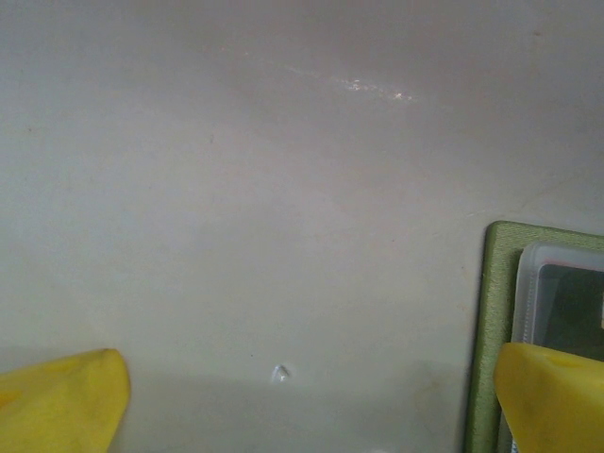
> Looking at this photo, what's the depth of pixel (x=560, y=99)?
4.6 inches
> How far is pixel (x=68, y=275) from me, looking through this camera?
3.6 inches
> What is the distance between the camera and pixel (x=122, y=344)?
3.7 inches
